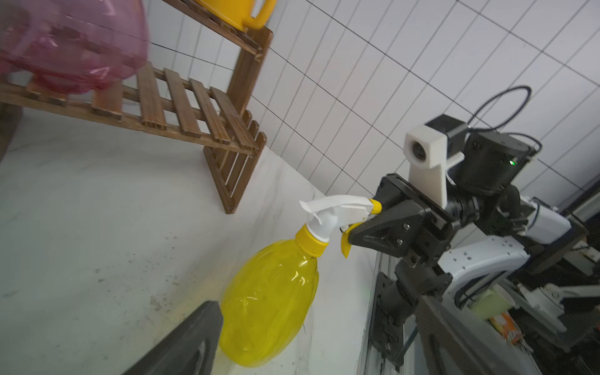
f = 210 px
Do you need to move left to be aligned with the brown slatted shelf rack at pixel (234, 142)?
Answer:
Yes.
What's the depth of the brown slatted shelf rack in this frame?
Answer:
That's 336 mm.
